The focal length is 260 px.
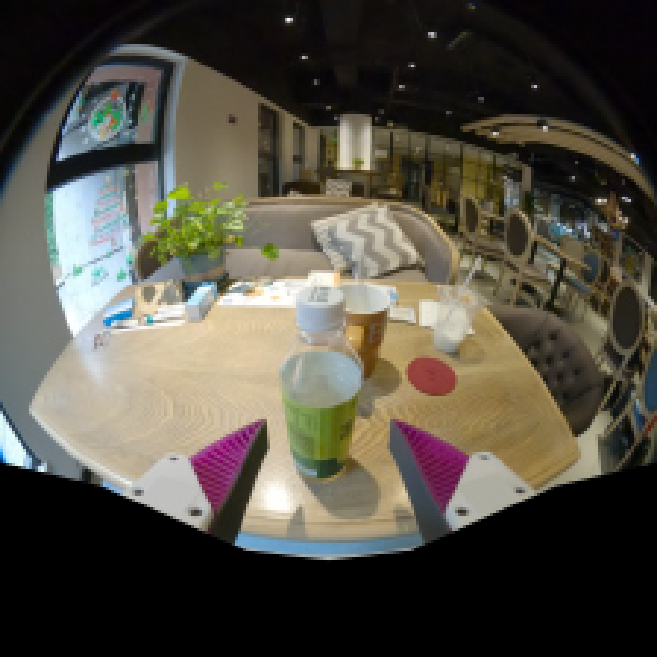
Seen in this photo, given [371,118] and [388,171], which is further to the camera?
[388,171]

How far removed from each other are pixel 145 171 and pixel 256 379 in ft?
6.122

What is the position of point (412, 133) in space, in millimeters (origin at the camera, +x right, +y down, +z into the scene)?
(1926, -4552, 4470)

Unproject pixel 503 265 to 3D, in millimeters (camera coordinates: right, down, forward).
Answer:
(1853, -661, 2227)

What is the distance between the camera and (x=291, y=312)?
0.559 meters

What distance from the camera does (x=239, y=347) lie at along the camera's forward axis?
1.487ft

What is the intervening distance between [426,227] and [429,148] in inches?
205.22

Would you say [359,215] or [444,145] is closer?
[359,215]

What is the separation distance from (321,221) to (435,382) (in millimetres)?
1282

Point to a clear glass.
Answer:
(453,318)

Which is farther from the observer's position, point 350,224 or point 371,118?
point 371,118

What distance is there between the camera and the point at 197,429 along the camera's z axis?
30.0 centimetres

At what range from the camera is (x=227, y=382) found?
380 millimetres

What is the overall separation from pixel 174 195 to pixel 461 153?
6595 millimetres

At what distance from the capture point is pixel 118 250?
117.2 cm

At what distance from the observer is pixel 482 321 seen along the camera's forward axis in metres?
0.562

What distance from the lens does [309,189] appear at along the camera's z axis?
3673mm

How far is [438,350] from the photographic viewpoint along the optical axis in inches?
18.25

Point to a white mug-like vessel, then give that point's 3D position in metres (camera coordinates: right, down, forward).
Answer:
(373,324), at (0.057, -0.004, 0.329)
